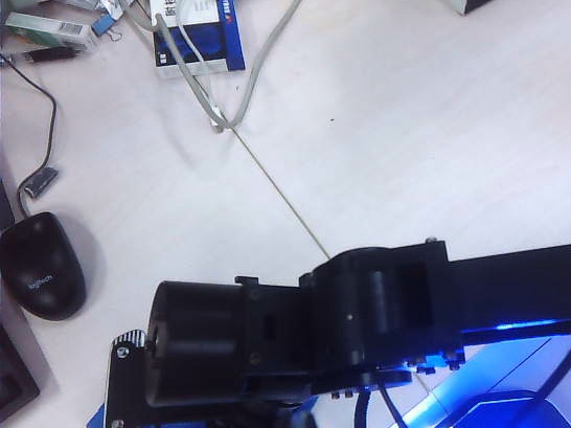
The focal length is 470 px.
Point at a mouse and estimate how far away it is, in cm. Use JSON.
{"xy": [42, 264], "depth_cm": 43.4}
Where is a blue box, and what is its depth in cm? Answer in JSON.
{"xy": [193, 39], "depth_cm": 54.7}
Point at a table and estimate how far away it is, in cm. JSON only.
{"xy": [439, 133], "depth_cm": 54.2}
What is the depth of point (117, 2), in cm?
57.9
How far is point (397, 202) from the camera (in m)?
0.509
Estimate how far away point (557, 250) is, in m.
0.214
